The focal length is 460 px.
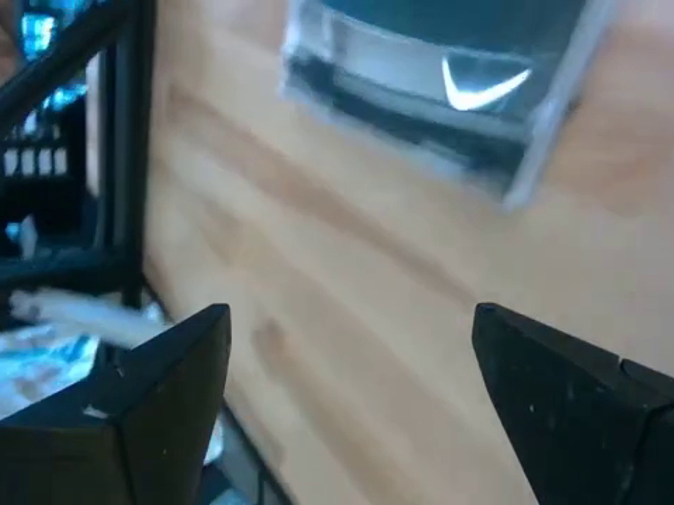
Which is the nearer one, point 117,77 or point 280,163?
point 280,163

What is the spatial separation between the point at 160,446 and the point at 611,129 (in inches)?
5.10

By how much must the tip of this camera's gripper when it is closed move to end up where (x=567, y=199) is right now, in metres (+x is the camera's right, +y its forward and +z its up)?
(0.060, 0.025, 0.034)

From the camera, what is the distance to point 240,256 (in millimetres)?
290

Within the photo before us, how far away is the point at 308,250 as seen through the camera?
0.766 feet

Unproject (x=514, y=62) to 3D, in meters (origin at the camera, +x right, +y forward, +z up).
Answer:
(0.054, 0.140, 0.058)

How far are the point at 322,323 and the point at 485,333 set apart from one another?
13.8 centimetres

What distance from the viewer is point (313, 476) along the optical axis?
260 mm

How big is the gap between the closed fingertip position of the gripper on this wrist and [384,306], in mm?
90

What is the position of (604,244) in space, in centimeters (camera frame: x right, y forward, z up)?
(7.4, 12.9, 0.2)

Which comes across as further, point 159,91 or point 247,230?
point 159,91

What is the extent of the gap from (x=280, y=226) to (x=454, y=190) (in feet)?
0.373

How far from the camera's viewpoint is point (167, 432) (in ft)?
0.233

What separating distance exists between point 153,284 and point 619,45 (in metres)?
0.398

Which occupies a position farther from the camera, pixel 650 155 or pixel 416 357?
pixel 416 357

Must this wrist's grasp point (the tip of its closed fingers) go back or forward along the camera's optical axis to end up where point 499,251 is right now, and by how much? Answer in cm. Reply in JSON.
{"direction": "forward", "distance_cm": 4.4}

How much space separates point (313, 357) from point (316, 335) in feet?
0.043

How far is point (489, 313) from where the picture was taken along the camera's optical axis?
3.96 inches

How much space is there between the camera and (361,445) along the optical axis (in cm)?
22.3

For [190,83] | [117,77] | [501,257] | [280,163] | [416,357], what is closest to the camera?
[501,257]

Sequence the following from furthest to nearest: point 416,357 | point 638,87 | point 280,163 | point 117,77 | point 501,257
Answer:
point 117,77
point 280,163
point 416,357
point 501,257
point 638,87

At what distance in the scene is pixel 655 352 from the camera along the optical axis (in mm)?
123

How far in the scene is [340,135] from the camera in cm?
20.4

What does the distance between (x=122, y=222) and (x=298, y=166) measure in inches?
9.97

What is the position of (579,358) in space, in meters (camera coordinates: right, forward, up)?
(0.040, 0.077, -0.017)

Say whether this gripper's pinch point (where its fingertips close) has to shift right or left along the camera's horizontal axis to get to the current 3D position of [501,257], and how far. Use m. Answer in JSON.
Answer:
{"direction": "right", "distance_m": 0.048}

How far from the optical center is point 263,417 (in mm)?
296
